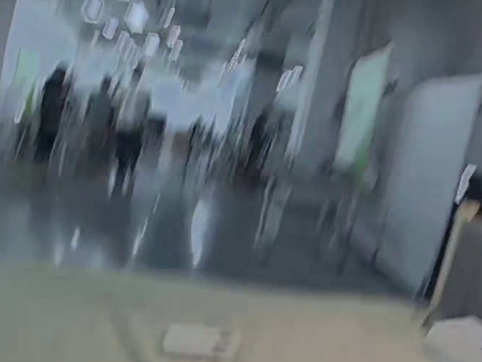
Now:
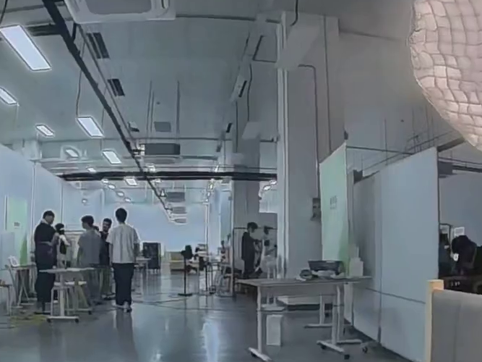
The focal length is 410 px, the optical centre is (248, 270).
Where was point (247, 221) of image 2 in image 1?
[262, 108]
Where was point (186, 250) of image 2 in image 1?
[194, 126]
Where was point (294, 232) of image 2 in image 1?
[311, 129]
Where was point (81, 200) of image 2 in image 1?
[95, 59]
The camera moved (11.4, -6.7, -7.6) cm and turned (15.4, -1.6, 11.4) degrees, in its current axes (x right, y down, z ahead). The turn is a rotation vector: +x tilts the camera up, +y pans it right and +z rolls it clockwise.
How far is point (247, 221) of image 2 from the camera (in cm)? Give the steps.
In image 1: (262, 108)
Lens distortion: too large to triangulate
Estimated depth ~ 710.1 cm
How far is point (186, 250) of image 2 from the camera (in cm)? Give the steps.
In image 1: (194, 126)
Lens distortion: too large to triangulate
Estimated depth ~ 693.3 cm
